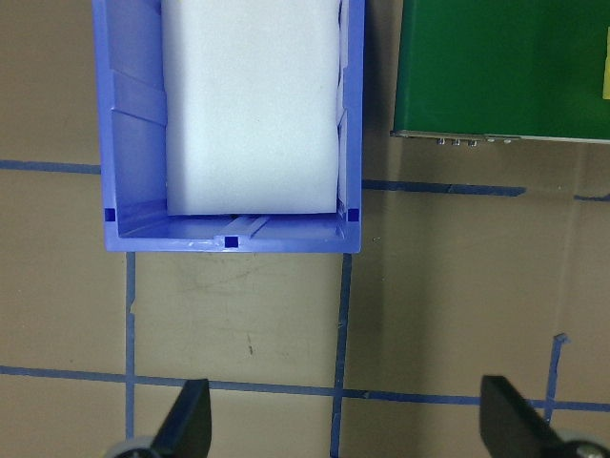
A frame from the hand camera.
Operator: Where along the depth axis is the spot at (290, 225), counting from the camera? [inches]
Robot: ~17 inches.
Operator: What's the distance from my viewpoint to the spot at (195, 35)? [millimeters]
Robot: ~429 millimeters.
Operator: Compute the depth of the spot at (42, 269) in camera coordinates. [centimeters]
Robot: ~51 centimeters.
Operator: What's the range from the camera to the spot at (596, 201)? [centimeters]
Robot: ~47 centimeters.
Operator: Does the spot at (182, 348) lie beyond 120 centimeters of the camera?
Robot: No.
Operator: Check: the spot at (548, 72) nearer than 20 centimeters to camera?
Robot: No.
